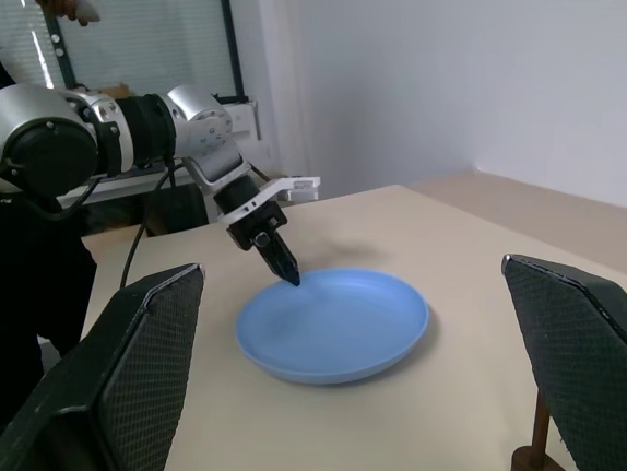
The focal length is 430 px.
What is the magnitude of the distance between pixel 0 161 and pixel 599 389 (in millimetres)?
375

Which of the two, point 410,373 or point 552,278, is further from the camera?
point 410,373

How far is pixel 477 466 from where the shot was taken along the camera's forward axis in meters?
0.271

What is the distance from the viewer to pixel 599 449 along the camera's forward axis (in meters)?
0.068

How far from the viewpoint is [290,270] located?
50.2 cm

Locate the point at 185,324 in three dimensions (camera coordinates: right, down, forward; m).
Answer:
(-0.026, 0.018, 0.086)

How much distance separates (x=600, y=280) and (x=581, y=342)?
0.012 meters

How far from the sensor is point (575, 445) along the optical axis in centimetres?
7.5

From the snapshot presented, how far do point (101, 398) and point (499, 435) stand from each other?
306 millimetres

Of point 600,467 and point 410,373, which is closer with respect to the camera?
point 600,467

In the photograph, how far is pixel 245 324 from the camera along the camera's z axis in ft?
1.455

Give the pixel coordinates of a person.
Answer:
(7, 258)

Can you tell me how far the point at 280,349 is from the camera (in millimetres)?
405

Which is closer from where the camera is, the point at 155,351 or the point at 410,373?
the point at 155,351

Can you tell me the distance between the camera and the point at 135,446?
0.208 ft

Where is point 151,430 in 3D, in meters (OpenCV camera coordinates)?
(-0.026, 0.031, 0.068)

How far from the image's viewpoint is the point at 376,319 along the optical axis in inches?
17.12

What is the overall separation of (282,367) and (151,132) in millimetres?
240
